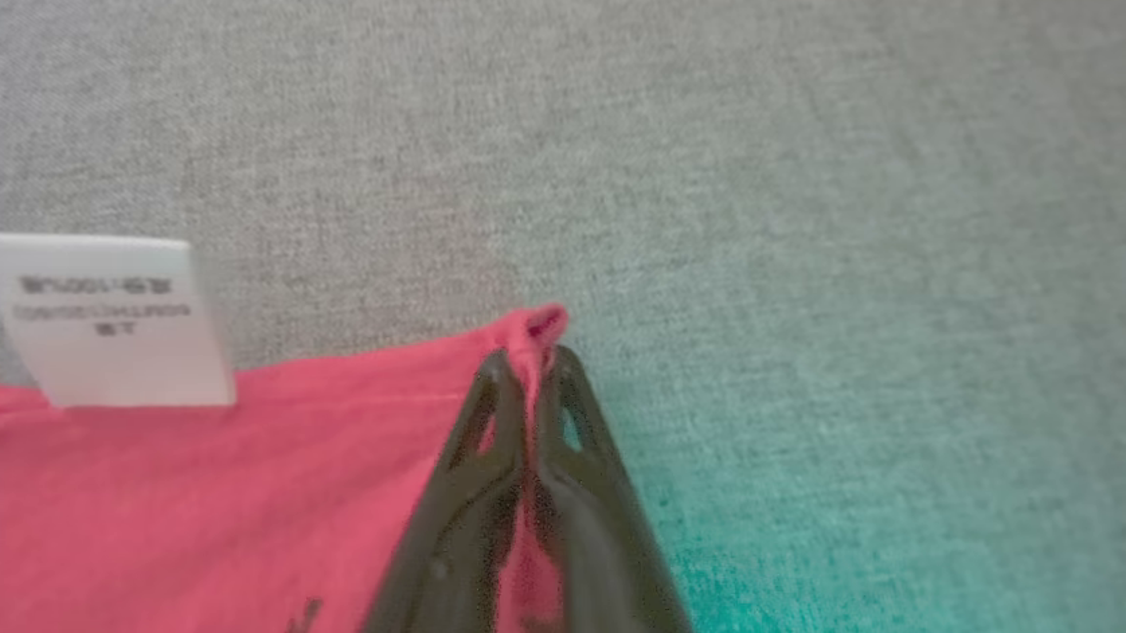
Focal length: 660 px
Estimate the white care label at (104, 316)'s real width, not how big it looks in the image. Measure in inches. 1.2 in
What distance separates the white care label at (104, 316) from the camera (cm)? 9.1 cm
